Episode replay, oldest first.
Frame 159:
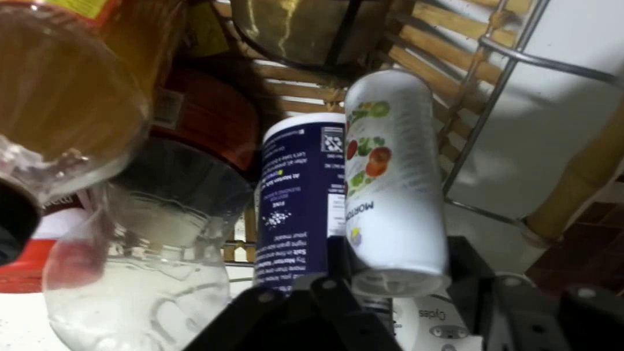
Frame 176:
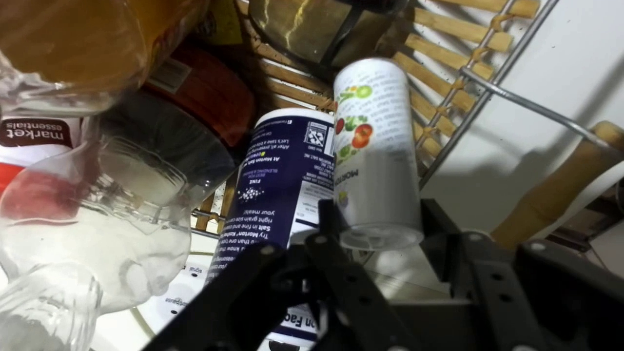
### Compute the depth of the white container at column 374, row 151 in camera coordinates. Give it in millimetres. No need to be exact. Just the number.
160

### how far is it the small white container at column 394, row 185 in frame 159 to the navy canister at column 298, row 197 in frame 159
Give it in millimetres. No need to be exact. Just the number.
86

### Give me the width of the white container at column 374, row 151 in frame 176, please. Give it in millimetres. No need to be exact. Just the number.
37

